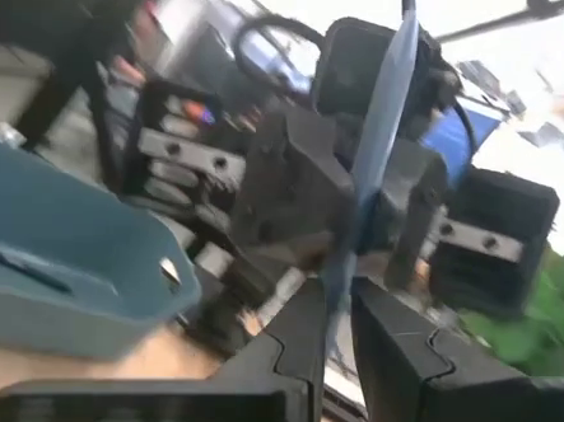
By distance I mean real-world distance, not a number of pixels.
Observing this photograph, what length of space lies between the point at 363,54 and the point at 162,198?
0.366ft

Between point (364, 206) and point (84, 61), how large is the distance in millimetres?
519

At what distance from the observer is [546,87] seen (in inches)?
152.36

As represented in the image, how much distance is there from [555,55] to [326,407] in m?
4.035

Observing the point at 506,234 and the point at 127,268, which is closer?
the point at 506,234

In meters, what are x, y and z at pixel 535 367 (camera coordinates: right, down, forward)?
(0.186, 0.115, 0.291)

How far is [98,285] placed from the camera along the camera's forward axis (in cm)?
55.8

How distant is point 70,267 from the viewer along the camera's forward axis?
0.545 meters

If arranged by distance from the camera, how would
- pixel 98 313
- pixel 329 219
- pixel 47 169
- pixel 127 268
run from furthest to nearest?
1. pixel 127 268
2. pixel 47 169
3. pixel 98 313
4. pixel 329 219

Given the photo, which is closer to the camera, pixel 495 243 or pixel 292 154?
pixel 292 154

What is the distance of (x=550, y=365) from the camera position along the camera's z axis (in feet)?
0.939

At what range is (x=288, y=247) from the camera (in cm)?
12.8

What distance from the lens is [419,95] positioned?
0.191 m

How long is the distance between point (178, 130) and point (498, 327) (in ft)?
0.932

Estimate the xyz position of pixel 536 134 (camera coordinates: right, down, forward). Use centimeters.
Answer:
(261.3, -79.1, 413.1)

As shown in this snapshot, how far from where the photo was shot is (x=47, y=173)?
485 mm

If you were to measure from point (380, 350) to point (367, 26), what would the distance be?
0.151 meters

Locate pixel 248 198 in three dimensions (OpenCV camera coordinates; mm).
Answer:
(-12, -4, 154)

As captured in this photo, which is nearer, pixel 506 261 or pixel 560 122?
pixel 506 261

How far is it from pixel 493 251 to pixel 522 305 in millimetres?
27

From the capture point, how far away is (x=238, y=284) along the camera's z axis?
0.635 metres

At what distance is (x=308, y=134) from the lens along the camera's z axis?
15.1cm

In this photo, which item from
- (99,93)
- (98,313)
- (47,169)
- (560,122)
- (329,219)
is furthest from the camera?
(560,122)
